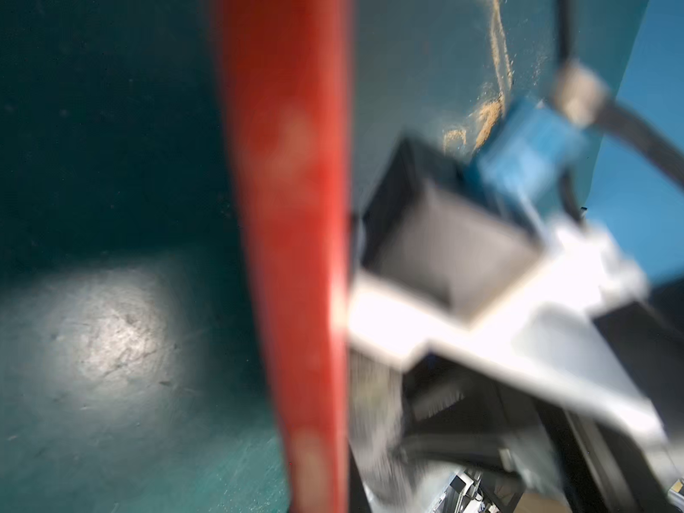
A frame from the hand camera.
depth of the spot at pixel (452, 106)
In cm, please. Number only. 19.6
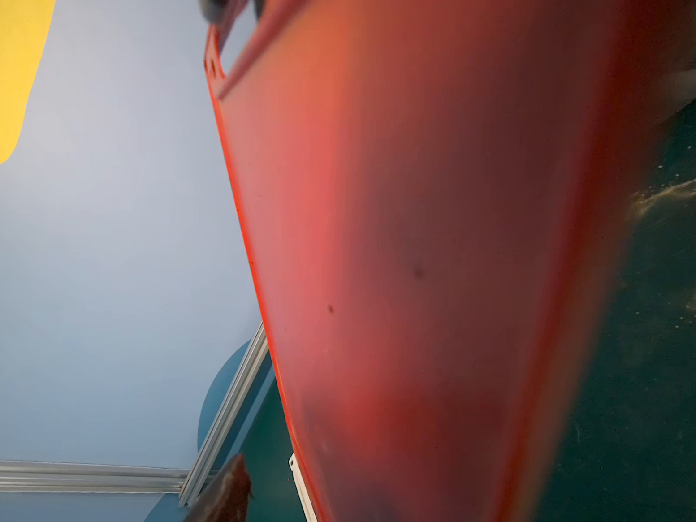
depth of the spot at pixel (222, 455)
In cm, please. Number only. 61.9
